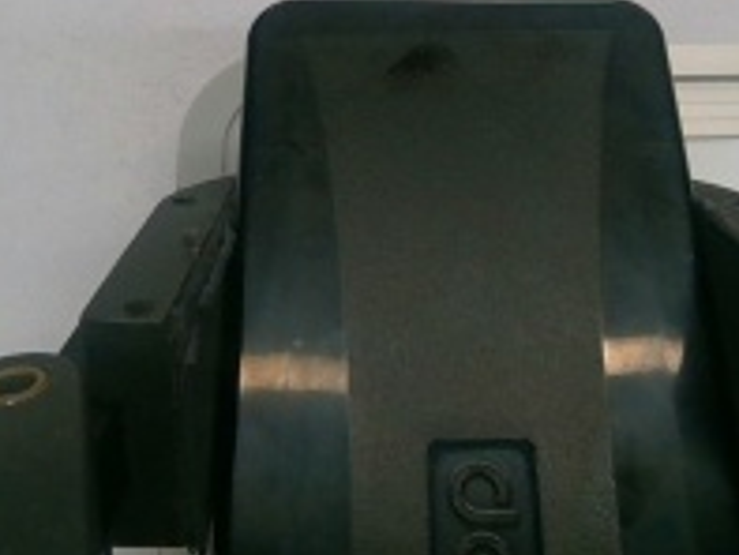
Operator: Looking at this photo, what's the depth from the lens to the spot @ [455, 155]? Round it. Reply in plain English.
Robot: Looks like 9 cm.
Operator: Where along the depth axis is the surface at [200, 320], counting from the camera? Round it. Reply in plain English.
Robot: The depth is 8 cm.
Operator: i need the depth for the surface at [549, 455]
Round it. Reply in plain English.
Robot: Depth: 7 cm.
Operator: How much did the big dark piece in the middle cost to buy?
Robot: I can't tell its price from a photo.
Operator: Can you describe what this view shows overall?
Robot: A large dark piece with a matte central band and glossy sides fills most of the view, with a recessed panel of raised lettering near the bottom. Other dark parts flank it on both sides, including a rounded one with a brass-coloured ring at the left edge. Behind them is a plain pale surface, with some light-coloured strips at the upper right.
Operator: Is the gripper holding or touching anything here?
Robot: Nothing that can be clearly made out.
